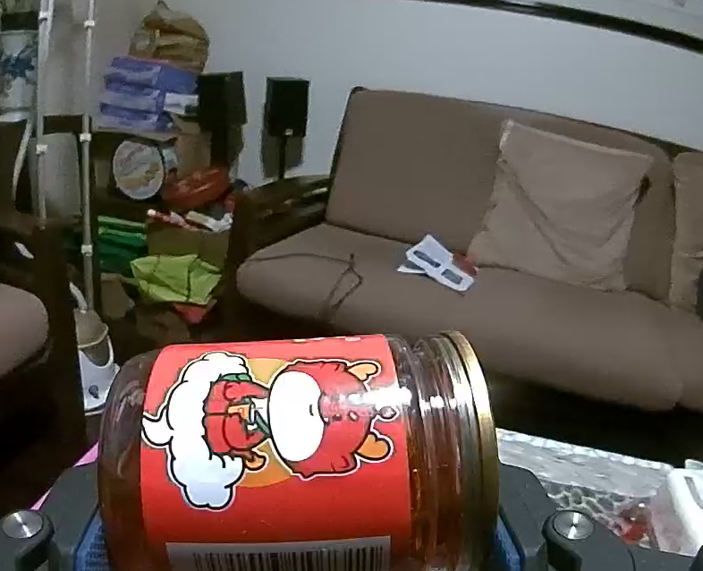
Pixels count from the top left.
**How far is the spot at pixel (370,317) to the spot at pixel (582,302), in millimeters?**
611mm.

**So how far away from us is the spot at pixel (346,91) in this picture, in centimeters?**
196.2cm.

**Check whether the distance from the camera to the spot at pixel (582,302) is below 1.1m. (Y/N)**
N.

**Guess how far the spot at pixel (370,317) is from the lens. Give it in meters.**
1.305m.

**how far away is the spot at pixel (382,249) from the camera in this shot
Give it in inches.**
64.7in.

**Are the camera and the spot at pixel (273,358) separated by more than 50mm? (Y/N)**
Y.

